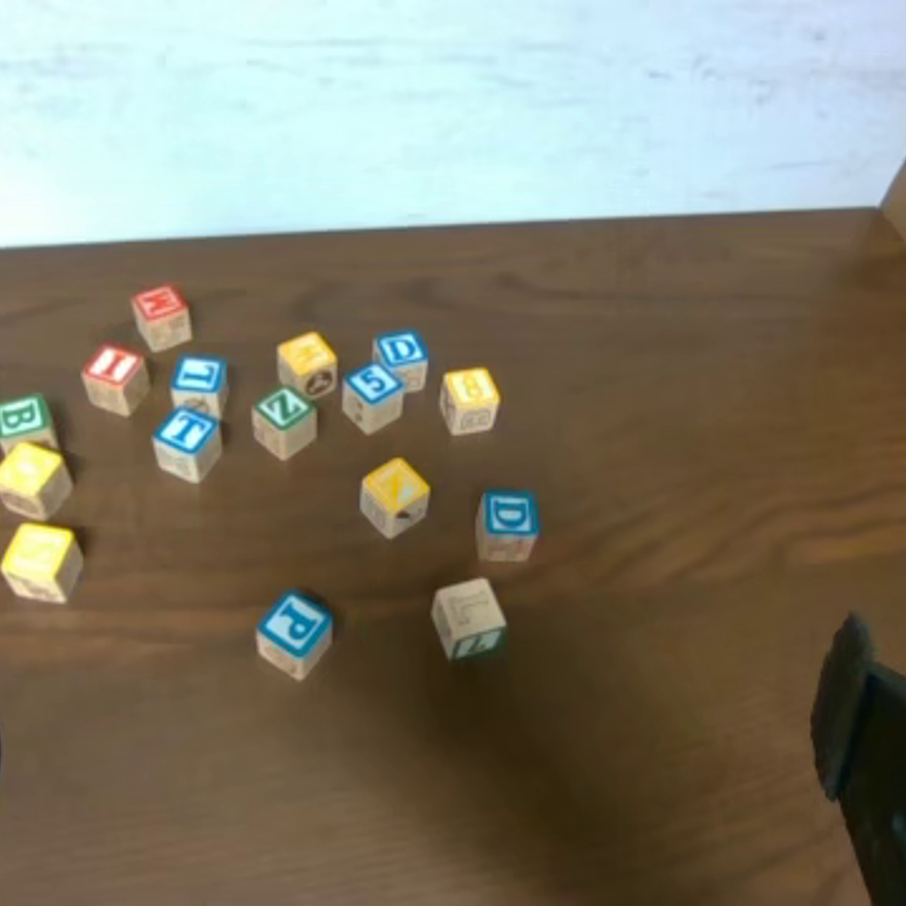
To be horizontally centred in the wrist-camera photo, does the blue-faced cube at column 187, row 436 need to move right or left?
right

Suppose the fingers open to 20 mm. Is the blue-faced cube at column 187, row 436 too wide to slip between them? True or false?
true

